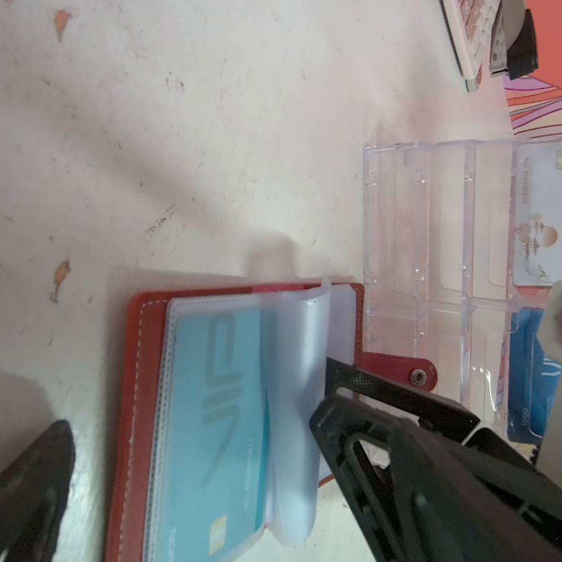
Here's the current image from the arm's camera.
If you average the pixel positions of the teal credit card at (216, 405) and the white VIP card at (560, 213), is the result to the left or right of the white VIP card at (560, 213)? Left.
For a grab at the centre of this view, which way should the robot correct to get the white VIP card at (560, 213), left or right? Right.
